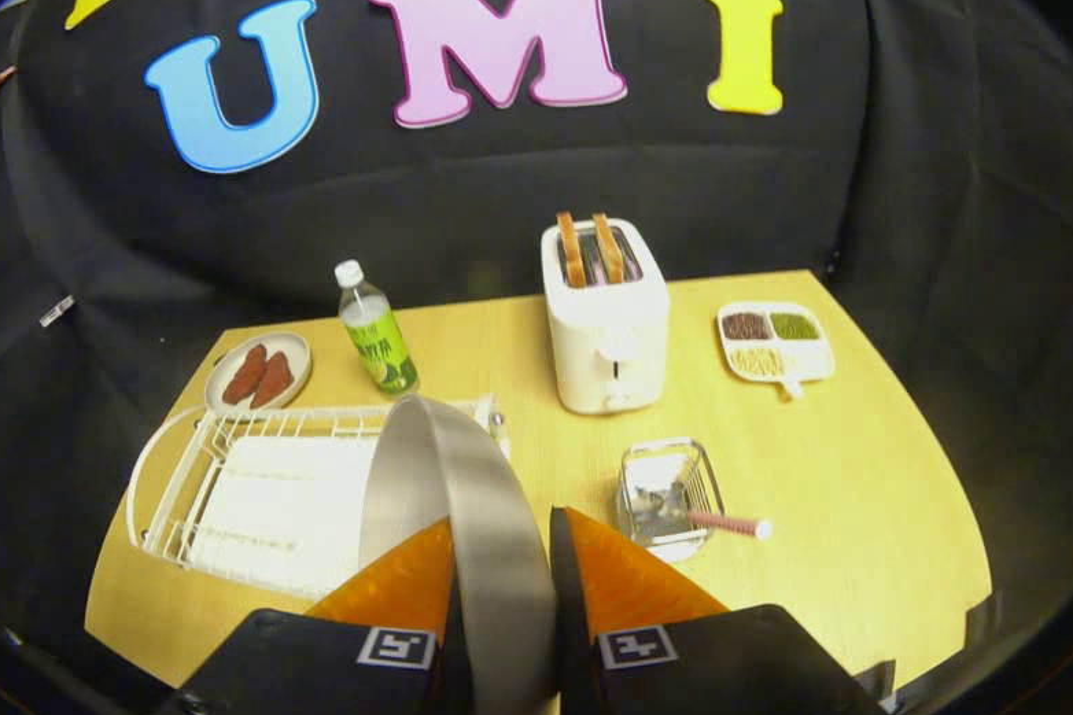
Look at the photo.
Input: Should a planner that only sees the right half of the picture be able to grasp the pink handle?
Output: yes
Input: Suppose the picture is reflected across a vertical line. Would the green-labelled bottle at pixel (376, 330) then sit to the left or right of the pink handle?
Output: right
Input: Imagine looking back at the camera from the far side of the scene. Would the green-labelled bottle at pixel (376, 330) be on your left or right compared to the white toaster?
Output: right
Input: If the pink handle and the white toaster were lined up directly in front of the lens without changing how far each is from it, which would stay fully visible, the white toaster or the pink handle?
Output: the pink handle
